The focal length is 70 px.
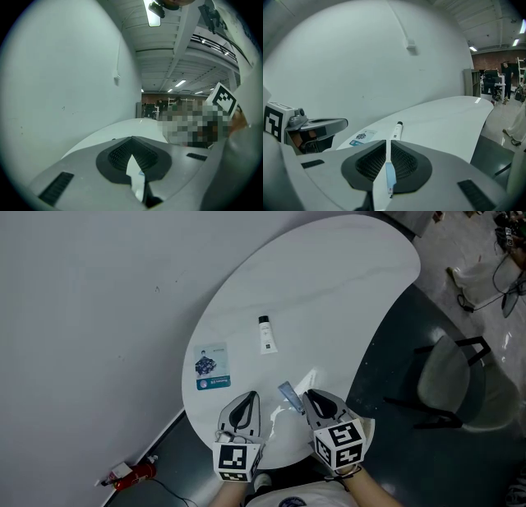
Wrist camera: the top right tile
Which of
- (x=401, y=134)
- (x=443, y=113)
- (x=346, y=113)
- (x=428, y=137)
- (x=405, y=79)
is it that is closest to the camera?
(x=428, y=137)

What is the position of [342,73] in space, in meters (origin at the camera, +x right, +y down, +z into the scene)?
(-0.388, -0.245, 0.423)

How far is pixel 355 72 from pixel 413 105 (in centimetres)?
56.5

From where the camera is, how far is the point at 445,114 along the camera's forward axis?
402 mm

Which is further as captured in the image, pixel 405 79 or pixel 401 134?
pixel 405 79

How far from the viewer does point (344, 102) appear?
0.470 m

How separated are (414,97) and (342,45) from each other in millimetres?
758

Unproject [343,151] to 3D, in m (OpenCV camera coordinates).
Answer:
(-0.054, 0.051, 0.057)

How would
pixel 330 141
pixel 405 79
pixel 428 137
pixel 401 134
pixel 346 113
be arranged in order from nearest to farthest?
pixel 330 141, pixel 428 137, pixel 401 134, pixel 346 113, pixel 405 79

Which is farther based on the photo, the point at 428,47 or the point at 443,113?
the point at 428,47

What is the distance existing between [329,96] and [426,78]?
87.8cm

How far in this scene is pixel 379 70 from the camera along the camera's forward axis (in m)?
0.513

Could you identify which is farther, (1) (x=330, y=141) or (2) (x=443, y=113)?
(2) (x=443, y=113)

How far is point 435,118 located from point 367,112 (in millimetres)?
487

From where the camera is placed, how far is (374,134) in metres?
0.386

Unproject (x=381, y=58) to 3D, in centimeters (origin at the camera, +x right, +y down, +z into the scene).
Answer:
(-9.5, -37.7, 49.8)

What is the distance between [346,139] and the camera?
51.3 cm

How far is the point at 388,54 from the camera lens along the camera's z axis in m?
0.508

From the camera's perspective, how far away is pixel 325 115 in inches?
16.93

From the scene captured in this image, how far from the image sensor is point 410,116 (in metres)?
0.499

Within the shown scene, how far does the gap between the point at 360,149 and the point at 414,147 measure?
0.213 feet

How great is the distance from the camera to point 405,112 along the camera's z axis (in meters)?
0.565

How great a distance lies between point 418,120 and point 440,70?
0.702m
